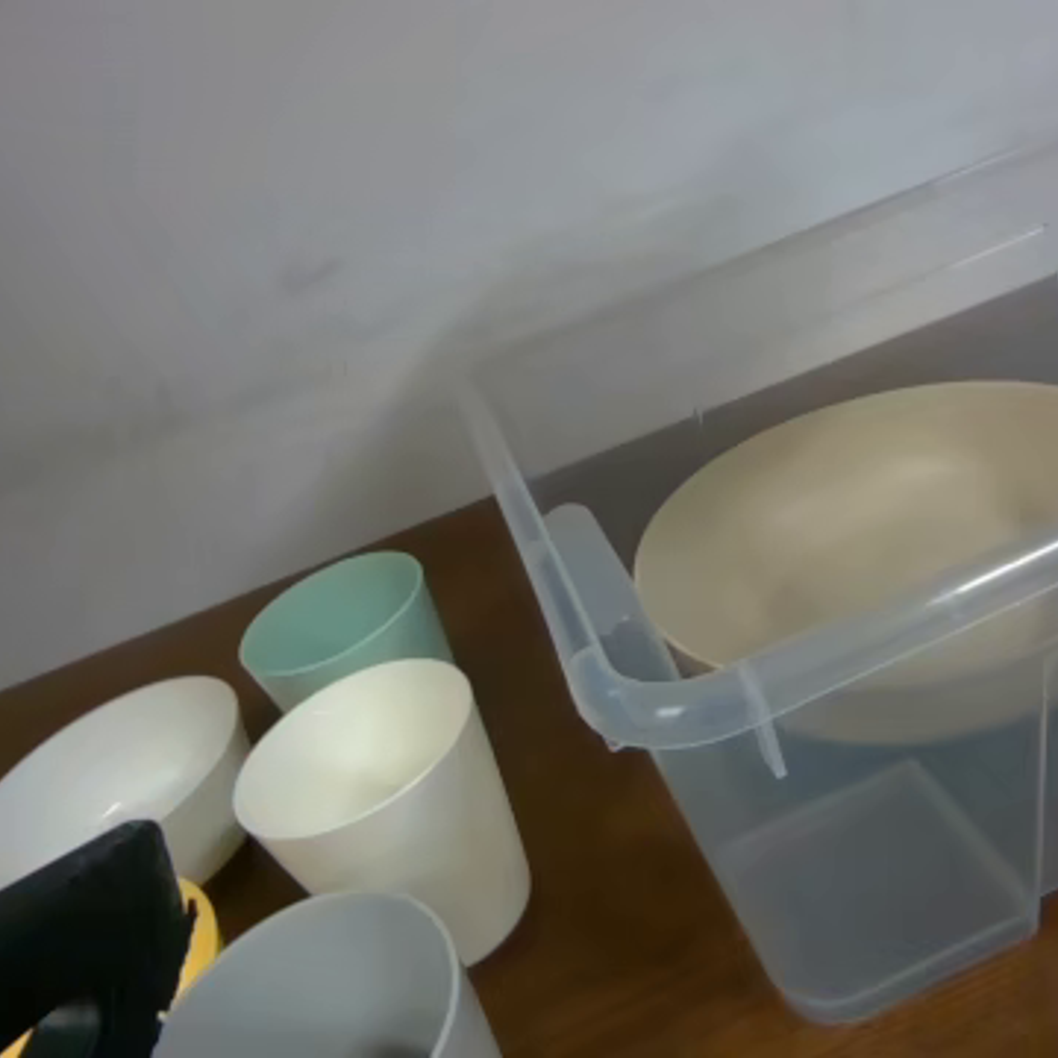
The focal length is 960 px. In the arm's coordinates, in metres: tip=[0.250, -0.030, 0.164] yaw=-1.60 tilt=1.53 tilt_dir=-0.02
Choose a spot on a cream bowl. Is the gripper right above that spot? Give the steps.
Cream bowl: pixel (145, 762)
Where the gripper would land: below the picture
Error right in the picture ~ -0.289 m
Error up in the picture ~ 0.270 m
Picture right, in the arm's axes = (cos(yaw), sin(yaw)) = (cos(-1.60), sin(-1.60)) = (-0.029, -1.000)
Picture up, in the arm's axes = (-sin(yaw), cos(yaw)) = (1.000, -0.029)
Move = error right * picture right + error up * picture up = -0.289 * (-0.029, -1.000) + 0.270 * (1.000, -0.029) = (0.278, 0.281) m
New position = tip + move = (0.250, -0.030) + (0.278, 0.281) = (0.528, 0.251) m
Length of the move = sqrt(0.278**2 + 0.281**2) = 0.395 m
Lined up (within 0.02 m)? 0.395 >= 0.02, so no
